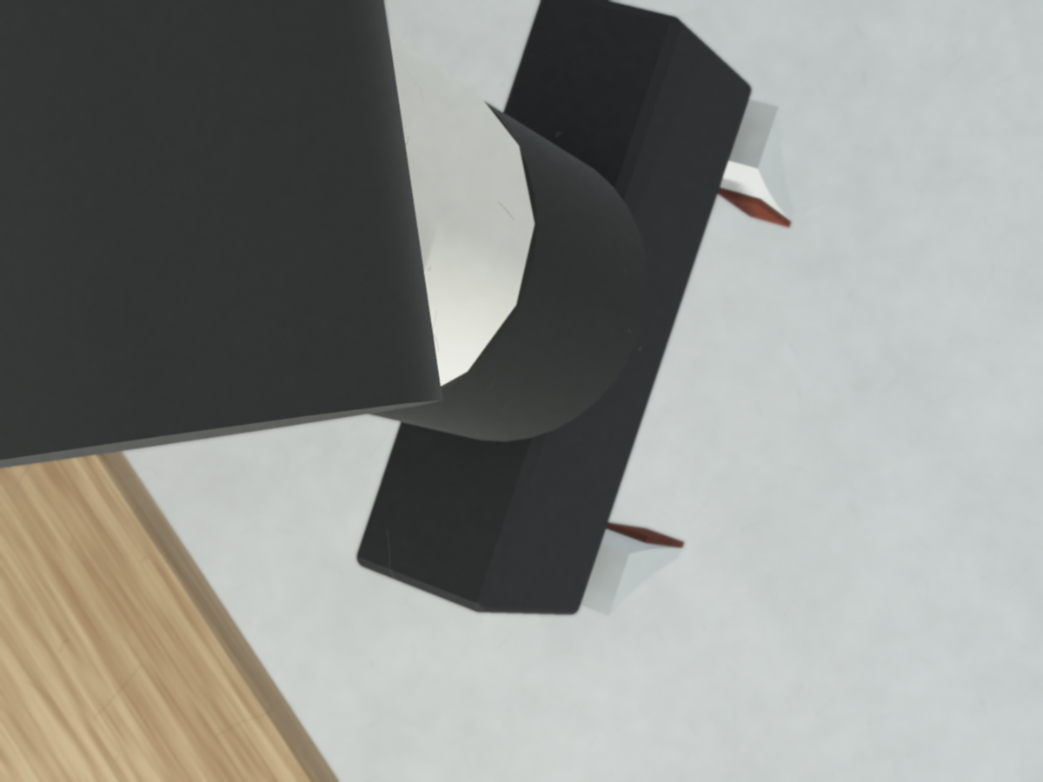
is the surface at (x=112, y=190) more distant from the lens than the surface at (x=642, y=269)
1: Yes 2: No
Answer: 2
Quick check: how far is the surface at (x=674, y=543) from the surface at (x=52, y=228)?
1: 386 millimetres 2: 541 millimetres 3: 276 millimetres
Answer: 3
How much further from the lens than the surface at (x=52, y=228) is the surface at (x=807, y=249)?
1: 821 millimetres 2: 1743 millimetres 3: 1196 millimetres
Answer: 3
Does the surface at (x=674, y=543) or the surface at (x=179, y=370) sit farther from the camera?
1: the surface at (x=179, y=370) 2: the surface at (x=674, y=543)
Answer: 2
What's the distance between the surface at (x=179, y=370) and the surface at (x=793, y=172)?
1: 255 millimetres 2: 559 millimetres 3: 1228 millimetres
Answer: 3
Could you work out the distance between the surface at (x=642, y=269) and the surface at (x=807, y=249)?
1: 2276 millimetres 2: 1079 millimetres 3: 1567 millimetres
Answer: 2
